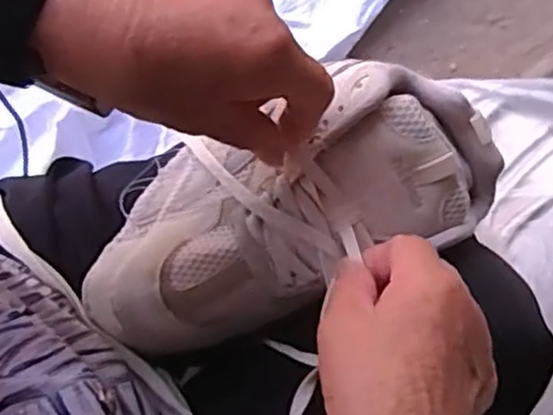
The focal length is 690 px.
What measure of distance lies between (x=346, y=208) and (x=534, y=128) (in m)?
0.41

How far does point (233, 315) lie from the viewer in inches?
15.38

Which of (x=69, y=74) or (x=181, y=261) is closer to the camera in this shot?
(x=69, y=74)

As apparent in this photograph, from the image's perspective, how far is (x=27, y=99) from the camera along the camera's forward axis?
795 millimetres

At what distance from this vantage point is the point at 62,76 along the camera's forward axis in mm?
277

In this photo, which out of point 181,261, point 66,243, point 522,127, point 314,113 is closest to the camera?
point 314,113

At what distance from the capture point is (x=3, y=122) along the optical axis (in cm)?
80.2

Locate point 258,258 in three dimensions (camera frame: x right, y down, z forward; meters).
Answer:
(-0.009, 0.027, 0.373)

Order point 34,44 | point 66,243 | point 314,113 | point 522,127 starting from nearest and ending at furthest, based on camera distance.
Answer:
1. point 34,44
2. point 314,113
3. point 66,243
4. point 522,127

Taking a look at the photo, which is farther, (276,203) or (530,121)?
(530,121)

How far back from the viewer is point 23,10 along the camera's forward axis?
0.850 feet

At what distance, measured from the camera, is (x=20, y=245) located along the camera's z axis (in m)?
0.42

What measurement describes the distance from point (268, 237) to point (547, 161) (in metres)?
0.40

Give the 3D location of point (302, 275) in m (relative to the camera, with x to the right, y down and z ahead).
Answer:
(0.015, 0.037, 0.381)

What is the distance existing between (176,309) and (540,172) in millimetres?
433

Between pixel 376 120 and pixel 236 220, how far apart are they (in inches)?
3.59

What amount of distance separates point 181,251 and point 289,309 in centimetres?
8.1

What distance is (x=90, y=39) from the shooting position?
267 mm

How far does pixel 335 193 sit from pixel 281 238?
0.125 feet

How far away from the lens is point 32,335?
32.7cm

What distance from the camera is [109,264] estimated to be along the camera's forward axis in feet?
1.28

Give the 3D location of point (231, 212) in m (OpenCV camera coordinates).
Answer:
(-0.024, 0.003, 0.375)

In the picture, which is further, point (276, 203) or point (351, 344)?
point (276, 203)
